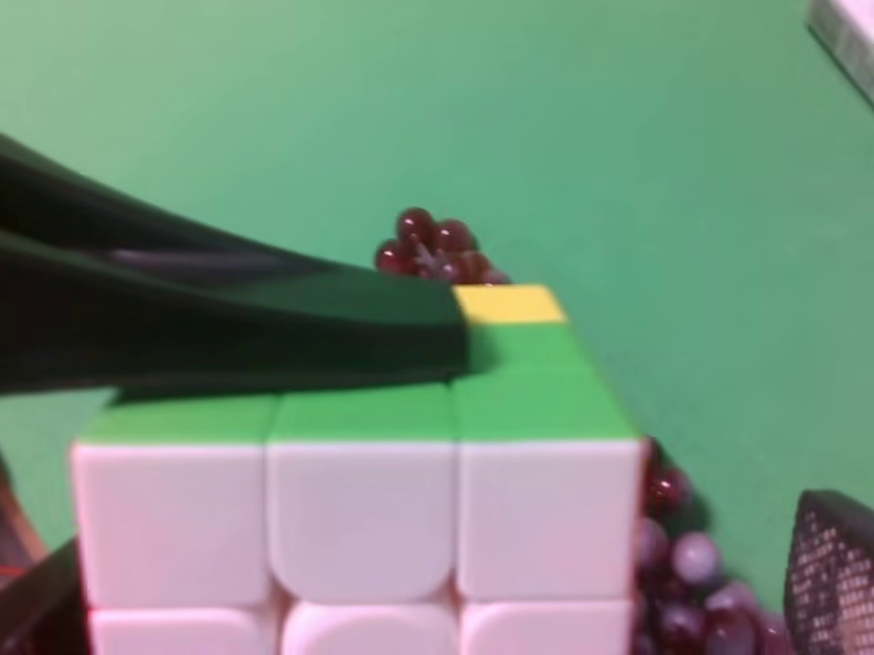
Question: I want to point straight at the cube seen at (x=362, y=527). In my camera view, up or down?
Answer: Up.

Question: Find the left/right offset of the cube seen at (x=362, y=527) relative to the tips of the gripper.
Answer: Left by 0.5 inches.

